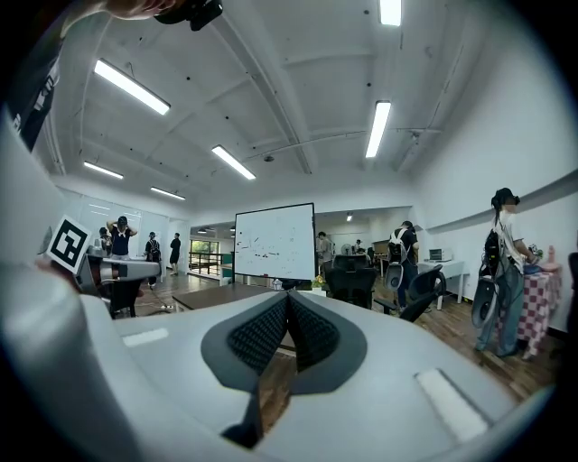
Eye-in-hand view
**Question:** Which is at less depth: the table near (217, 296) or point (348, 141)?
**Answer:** The nearer one is the table near (217, 296).

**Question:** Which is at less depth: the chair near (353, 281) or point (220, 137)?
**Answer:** The nearer one is the chair near (353, 281).

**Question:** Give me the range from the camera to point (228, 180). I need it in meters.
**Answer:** It's 4.53 m away.

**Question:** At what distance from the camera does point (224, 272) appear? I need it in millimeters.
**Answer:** The camera is 3584 mm from point (224, 272).

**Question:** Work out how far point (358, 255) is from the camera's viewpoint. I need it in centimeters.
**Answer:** I'd estimate 119 cm.

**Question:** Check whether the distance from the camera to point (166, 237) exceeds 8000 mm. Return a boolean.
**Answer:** false

